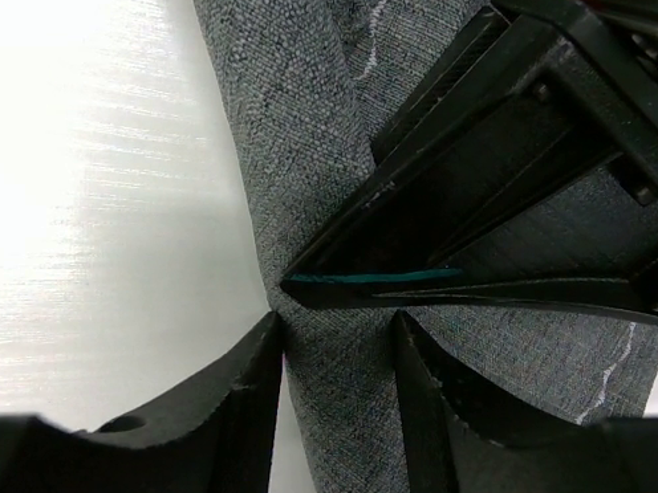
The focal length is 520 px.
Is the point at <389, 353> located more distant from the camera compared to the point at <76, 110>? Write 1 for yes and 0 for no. 1
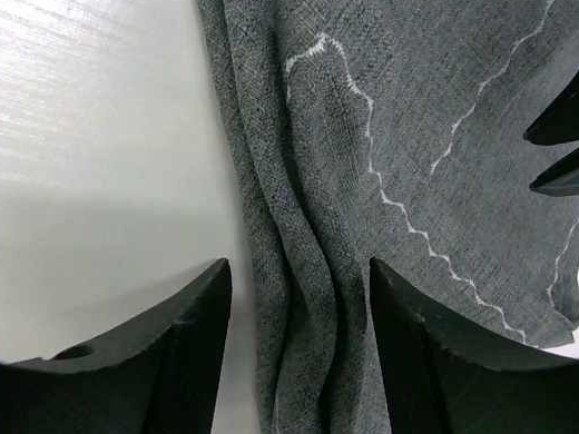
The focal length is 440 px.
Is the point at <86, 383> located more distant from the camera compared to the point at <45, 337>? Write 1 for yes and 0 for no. 0
